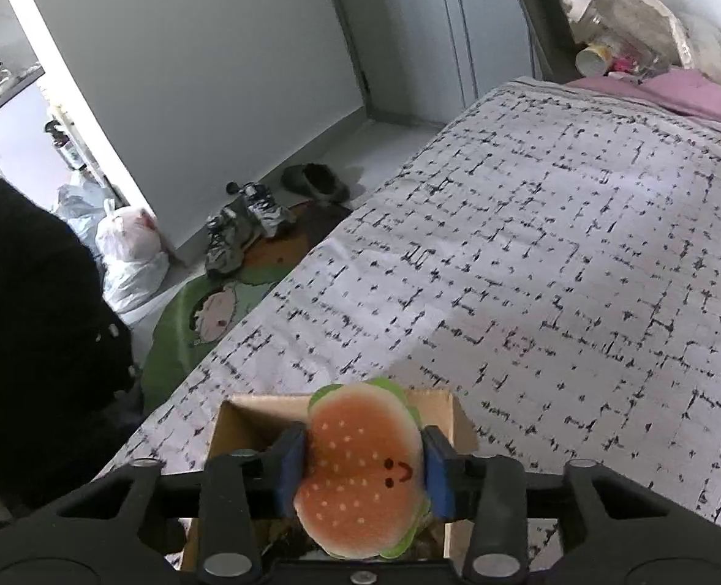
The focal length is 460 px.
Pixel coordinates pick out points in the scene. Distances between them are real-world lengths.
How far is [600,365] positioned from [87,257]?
101.6cm

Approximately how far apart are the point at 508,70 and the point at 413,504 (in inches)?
53.26

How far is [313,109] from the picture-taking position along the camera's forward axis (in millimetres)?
1537

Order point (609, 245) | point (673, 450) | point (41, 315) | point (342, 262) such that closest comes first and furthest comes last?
point (673, 450) < point (609, 245) < point (342, 262) < point (41, 315)

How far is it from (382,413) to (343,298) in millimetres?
320

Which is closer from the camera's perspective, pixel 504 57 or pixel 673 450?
pixel 673 450

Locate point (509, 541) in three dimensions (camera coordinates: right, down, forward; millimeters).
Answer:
(23, 37, 59)

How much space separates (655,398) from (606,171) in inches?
11.61

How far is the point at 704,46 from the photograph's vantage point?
552mm

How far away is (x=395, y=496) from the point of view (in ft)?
0.375

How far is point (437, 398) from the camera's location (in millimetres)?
245

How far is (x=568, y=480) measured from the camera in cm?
7.8

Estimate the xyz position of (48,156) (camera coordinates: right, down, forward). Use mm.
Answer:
(-1183, -542, 1396)

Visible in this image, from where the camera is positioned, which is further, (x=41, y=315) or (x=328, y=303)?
(x=41, y=315)

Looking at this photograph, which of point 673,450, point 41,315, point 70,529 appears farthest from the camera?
point 41,315

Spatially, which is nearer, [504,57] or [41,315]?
[41,315]

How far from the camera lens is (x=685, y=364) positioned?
0.932 ft

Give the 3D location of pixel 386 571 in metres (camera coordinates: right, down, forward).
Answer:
(0.004, 0.038, 0.054)

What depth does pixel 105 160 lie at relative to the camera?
3.932 ft

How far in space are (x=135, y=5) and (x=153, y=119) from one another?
1.144ft

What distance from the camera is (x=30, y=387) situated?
0.738m

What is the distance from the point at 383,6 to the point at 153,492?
1588mm

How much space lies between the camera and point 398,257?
45.7cm
